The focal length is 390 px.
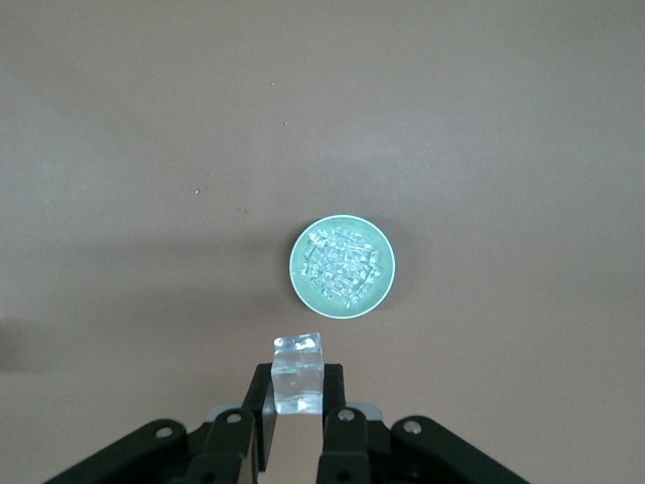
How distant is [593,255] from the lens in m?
0.547

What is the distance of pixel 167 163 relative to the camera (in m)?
0.534

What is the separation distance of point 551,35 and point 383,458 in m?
0.599

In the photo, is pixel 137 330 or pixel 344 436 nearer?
pixel 344 436

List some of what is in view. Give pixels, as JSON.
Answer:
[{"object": "clear ice cube", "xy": [298, 371]}]

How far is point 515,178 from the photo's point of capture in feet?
1.755

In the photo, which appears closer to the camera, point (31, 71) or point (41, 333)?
point (31, 71)

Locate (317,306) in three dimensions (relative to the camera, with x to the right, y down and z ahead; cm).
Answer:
(-0.9, 8.3, 51.9)

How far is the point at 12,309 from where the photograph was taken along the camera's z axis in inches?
21.97

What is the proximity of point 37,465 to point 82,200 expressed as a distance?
41.1cm

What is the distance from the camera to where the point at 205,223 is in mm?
543

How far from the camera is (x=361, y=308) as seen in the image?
1.698 ft

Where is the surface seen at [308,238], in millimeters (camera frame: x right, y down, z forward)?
(-21, -7, 517)

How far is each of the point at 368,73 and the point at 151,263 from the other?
0.398 m

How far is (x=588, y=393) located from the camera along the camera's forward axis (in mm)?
571

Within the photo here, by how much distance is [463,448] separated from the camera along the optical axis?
10.0cm

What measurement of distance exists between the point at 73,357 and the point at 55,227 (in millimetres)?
191
